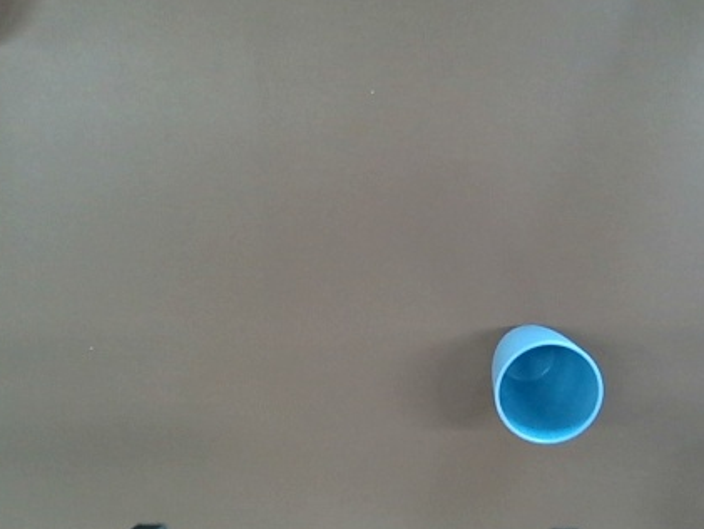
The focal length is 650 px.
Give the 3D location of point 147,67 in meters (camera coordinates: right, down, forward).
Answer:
(-0.167, -0.161, 0.559)

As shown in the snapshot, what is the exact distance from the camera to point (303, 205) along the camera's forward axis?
56.0 centimetres

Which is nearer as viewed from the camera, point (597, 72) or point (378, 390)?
point (597, 72)

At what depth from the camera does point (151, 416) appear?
23.66 inches

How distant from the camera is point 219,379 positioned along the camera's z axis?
0.589 m

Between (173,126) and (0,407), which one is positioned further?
(0,407)

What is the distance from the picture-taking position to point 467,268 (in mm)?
552

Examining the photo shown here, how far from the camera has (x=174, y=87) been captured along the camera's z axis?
1.833ft

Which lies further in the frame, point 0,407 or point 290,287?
point 0,407

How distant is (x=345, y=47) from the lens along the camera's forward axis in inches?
21.24

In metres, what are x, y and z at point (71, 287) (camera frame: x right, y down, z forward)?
(-0.247, 0.021, 0.592)

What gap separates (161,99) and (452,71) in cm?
24.2

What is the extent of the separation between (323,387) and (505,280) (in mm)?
188

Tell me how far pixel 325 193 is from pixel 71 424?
1.049ft

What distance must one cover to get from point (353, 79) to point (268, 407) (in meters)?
0.295

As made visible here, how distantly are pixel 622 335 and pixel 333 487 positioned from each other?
0.296m

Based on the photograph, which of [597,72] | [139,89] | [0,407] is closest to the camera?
[597,72]

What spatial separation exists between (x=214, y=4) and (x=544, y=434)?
16.81 inches

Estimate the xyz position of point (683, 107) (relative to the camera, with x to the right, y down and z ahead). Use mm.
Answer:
(271, -128, 515)

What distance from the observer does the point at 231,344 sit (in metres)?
0.584

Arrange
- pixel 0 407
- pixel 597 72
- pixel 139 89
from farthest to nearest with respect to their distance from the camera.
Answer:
1. pixel 0 407
2. pixel 139 89
3. pixel 597 72

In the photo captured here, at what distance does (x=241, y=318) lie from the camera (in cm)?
57.9

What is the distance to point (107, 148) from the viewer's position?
57.2 centimetres
